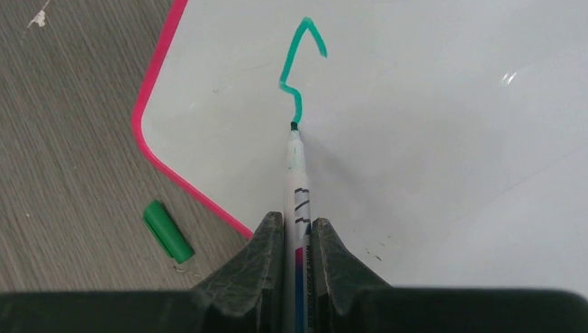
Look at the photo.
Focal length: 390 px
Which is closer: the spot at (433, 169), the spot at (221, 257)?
Going with the spot at (433, 169).
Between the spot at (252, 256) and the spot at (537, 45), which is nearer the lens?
The spot at (252, 256), by the look of it.
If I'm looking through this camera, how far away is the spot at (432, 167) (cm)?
About 16.7 cm.
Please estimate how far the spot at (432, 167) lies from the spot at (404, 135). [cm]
My estimate is 1.9 cm.
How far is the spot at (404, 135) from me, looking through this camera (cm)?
Depth: 16.6 cm.
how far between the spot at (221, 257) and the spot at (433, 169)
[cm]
Looks like 15.1 cm.
